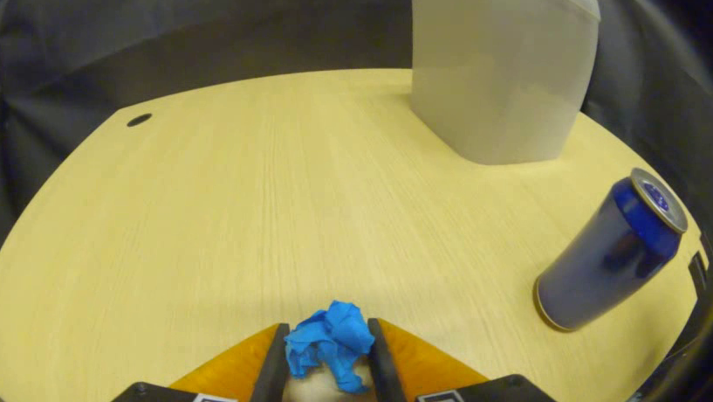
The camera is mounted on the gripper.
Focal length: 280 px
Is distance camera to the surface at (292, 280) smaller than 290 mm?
yep
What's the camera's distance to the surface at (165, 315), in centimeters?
14.7
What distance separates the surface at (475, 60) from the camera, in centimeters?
23.0
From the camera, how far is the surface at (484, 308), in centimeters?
16.7
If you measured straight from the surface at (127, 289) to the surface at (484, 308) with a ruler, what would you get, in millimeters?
271
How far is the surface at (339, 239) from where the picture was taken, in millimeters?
214
